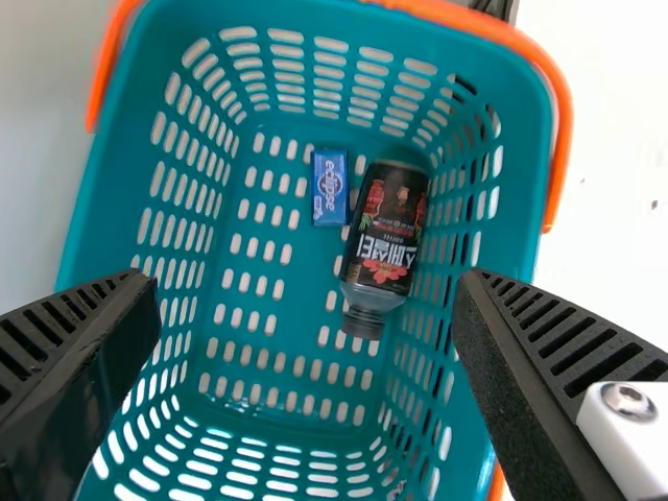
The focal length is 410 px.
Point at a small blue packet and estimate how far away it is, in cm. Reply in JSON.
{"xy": [331, 188], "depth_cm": 40.1}
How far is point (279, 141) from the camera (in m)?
0.427
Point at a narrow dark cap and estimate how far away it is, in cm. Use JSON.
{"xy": [364, 323], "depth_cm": 37.1}
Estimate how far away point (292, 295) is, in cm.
42.2
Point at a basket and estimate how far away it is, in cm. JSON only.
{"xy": [287, 16], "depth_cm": 27.3}
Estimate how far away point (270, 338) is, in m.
0.420
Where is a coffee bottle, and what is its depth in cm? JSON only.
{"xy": [388, 223], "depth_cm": 36.1}
